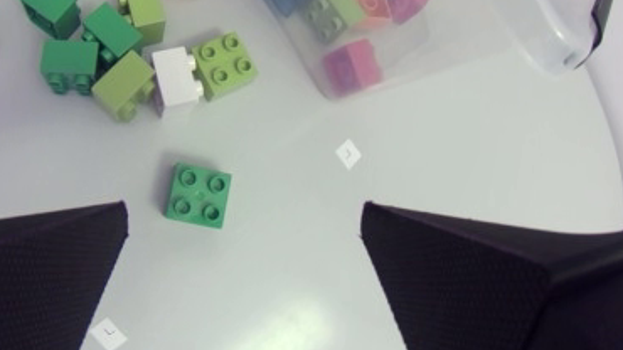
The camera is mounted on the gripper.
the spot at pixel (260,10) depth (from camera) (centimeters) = 24.8
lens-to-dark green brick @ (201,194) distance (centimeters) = 20.2
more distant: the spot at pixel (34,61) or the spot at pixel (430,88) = spot at pixel (430,88)
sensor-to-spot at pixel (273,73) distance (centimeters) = 24.8
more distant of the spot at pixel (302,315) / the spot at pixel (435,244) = spot at pixel (302,315)
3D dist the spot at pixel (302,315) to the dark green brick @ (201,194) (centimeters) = 10.7
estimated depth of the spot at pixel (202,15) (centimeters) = 22.9
